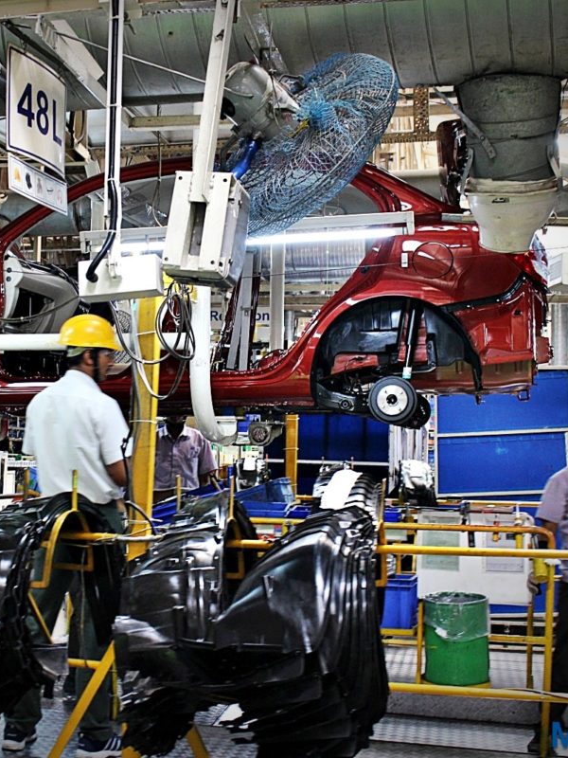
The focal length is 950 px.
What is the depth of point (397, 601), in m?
5.461
